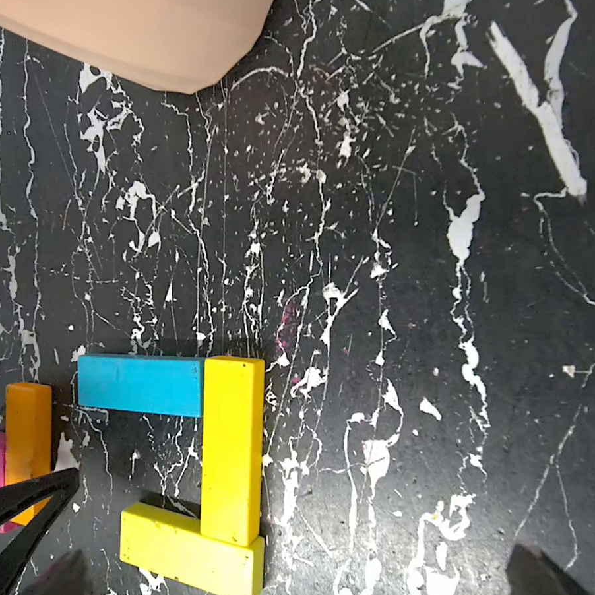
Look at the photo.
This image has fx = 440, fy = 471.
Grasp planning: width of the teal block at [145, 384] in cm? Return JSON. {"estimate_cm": 3.0}
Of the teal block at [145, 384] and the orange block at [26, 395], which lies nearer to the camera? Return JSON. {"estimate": "teal block"}
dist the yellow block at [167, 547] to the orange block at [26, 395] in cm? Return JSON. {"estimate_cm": 13.5}
